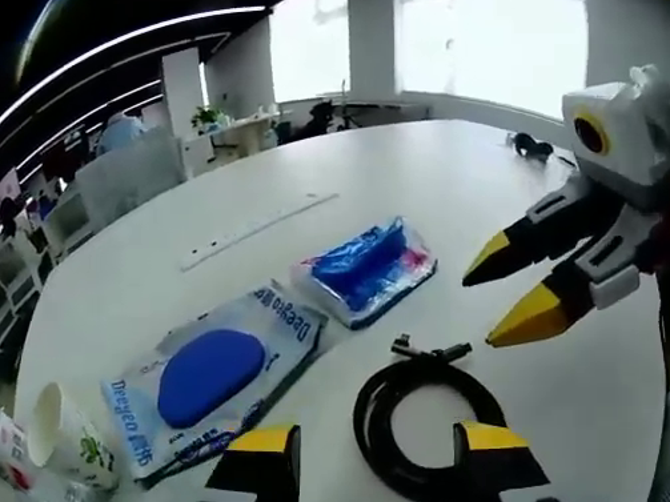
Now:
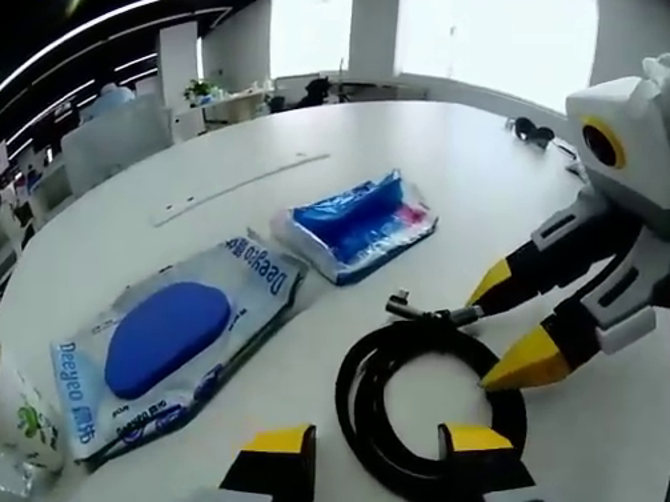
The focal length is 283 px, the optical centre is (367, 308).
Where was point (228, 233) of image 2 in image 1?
[253, 280]
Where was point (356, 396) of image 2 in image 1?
[369, 421]
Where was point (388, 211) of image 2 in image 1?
[393, 257]
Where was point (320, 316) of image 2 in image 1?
[339, 357]
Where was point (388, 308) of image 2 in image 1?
[393, 349]
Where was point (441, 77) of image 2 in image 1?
[442, 93]
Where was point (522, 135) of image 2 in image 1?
[523, 150]
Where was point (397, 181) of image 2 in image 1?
[400, 229]
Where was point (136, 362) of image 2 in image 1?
[187, 399]
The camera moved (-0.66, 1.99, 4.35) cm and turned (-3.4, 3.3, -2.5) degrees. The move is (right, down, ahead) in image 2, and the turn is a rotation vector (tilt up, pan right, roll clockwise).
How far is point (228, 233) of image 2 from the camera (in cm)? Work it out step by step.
Same point in image 1: (253, 280)
Lens distortion: too large to triangulate
Depth by eye ≈ 25.1 cm
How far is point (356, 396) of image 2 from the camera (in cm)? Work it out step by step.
Same point in image 1: (369, 421)
Lens distortion: too large to triangulate
Depth by eye ≈ 14.2 cm
